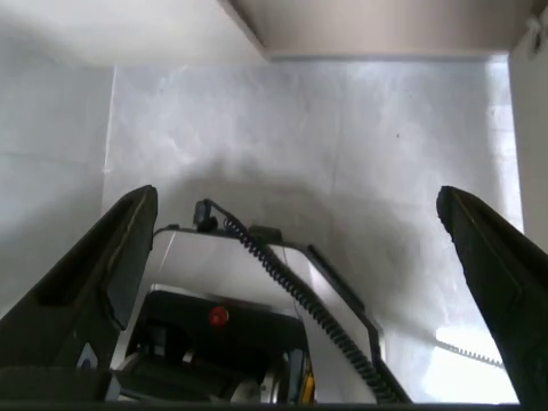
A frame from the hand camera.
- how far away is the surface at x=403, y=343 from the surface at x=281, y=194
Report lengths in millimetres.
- 367 mm
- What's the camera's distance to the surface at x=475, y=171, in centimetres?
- 65.3 cm
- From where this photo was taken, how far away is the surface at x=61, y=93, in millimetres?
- 733 mm
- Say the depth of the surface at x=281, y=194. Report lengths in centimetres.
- 76.1 cm
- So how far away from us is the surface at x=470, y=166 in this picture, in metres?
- 0.655 m
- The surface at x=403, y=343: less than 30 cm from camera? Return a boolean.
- False
